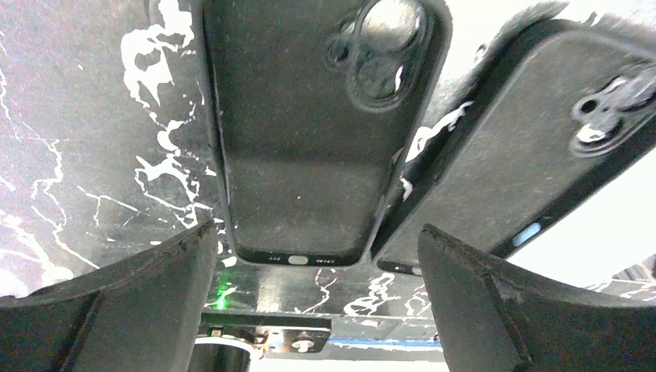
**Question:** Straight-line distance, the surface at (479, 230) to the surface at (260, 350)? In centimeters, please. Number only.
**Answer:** 24.7

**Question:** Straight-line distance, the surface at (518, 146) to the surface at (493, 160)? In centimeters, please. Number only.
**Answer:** 1.1

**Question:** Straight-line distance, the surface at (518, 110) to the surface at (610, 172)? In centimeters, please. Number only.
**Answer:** 6.4

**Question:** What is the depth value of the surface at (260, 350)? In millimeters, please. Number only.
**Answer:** 329

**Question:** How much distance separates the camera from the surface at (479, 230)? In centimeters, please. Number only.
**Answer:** 18.8

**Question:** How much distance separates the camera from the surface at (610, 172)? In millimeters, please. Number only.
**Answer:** 151

